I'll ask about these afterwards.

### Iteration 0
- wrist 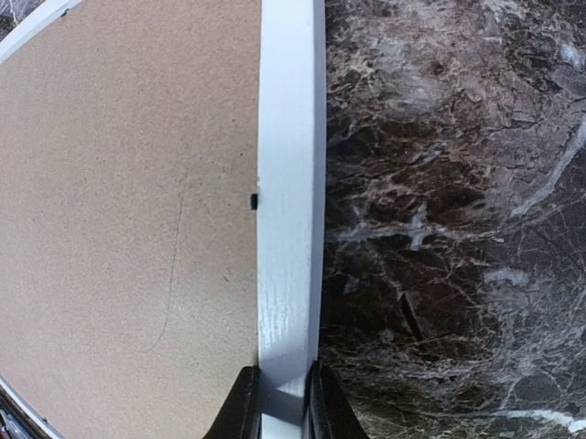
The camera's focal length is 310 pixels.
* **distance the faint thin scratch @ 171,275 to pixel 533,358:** 13 centimeters.
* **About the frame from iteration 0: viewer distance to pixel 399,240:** 9 centimeters.

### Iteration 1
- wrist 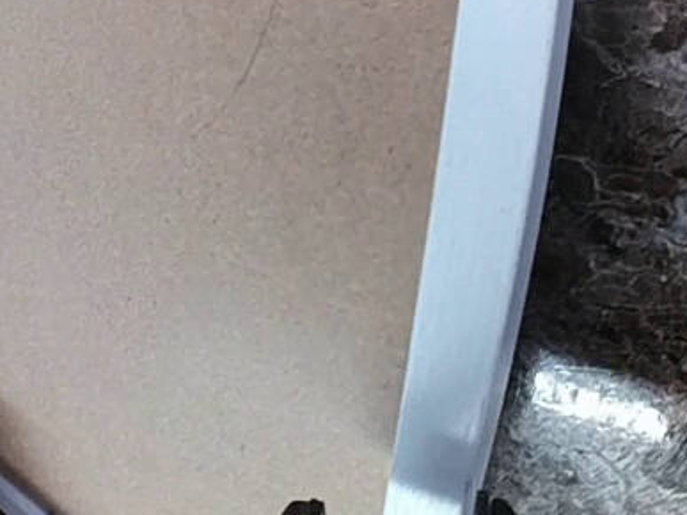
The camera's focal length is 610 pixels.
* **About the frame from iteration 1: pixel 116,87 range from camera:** 15 centimeters.
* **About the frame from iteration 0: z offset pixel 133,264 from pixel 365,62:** 3 centimeters.
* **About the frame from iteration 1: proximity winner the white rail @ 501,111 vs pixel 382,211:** The white rail @ 501,111.
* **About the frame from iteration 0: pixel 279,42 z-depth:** 8 centimeters.
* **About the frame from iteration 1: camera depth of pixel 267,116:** 13 centimeters.
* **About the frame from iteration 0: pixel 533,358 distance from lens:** 7 centimeters.
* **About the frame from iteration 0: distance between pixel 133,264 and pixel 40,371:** 17 centimeters.
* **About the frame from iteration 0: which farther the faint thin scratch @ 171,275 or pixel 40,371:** Pixel 40,371.
